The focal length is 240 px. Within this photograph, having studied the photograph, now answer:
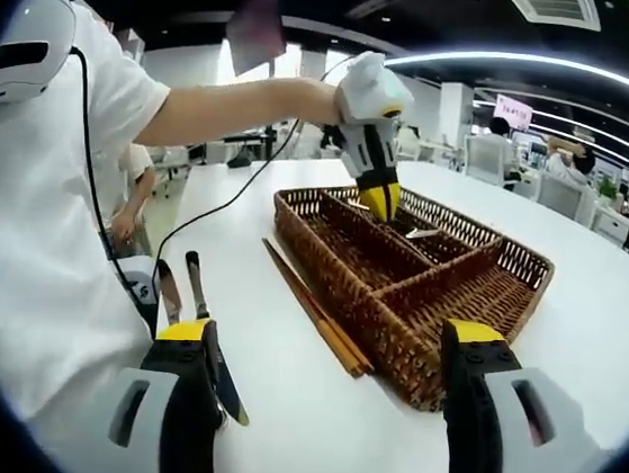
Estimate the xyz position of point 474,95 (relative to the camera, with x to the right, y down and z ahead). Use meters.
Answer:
(3.442, -3.021, 3.627)

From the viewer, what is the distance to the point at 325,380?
0.517 ft

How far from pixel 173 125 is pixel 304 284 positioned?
0.868ft

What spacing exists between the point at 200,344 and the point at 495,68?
5.020m

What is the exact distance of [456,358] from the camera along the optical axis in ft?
0.254

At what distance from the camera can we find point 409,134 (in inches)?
120.75

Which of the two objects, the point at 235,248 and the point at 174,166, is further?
the point at 174,166

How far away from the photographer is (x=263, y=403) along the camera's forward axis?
0.440 feet

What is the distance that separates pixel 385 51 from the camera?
3306 mm

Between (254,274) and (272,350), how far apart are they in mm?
112

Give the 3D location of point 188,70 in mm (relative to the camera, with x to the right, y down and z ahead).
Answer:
(-2084, -2643, 2773)

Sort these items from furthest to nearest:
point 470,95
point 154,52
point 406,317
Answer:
point 470,95
point 154,52
point 406,317

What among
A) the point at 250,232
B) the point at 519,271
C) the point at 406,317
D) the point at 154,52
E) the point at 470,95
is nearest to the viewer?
the point at 406,317

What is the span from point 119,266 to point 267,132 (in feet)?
2.794

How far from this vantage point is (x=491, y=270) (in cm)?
26.3

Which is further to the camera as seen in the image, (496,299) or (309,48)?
(309,48)

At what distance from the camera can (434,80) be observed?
403.0cm

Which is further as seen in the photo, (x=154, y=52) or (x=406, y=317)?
(x=154, y=52)

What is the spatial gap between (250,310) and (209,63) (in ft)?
13.868

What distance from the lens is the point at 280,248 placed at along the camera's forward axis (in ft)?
1.077

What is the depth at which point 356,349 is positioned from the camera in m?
0.173

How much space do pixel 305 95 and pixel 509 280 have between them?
0.372 meters

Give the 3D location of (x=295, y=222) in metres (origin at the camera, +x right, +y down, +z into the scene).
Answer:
(-0.024, -0.017, 0.294)
